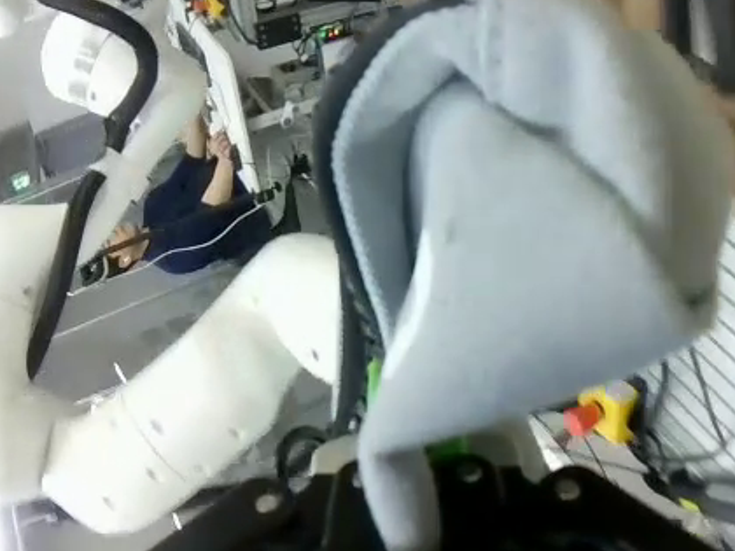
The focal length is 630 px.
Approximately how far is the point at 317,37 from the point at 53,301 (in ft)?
5.516

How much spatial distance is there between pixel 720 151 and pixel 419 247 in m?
0.051

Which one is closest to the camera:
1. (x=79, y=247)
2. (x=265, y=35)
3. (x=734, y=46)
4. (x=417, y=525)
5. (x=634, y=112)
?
(x=634, y=112)

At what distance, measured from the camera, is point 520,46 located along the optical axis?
0.280ft

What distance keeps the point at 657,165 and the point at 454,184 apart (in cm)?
2.9

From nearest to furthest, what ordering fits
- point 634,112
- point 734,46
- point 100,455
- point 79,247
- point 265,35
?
point 634,112, point 734,46, point 100,455, point 79,247, point 265,35

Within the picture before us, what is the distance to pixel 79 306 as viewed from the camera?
354.8 cm

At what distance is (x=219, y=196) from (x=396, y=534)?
91.90 inches

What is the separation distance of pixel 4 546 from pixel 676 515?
305.0 cm

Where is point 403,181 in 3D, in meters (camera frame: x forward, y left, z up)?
(0.101, -0.006, 0.015)

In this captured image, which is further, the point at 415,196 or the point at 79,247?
the point at 79,247

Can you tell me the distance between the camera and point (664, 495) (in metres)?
0.715

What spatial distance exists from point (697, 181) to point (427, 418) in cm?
5.5

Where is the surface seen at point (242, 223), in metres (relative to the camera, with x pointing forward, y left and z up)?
(2.449, 0.496, 0.205)

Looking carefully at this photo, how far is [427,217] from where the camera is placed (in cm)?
9.3

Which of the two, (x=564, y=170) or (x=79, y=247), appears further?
(x=79, y=247)

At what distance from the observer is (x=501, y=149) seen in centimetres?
8.6

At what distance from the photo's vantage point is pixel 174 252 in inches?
95.08

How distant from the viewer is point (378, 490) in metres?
0.103

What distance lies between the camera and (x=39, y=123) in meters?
5.056

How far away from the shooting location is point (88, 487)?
0.463 metres

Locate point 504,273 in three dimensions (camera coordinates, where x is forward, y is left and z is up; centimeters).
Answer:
(8.6, -1.9, 0.0)
